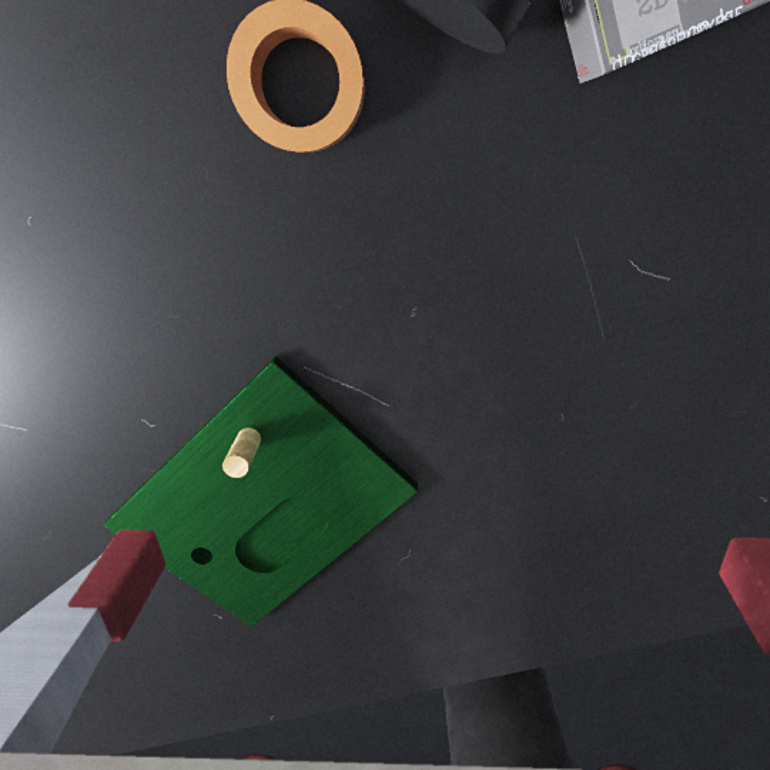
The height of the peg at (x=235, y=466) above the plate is 3 cm.
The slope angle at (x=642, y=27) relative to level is 0 degrees.
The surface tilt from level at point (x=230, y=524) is 0 degrees.
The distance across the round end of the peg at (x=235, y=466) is 1 cm.
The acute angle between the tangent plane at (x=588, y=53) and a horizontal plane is 90 degrees.
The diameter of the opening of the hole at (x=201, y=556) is 1 cm.
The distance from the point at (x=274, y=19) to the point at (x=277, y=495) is 20 cm.
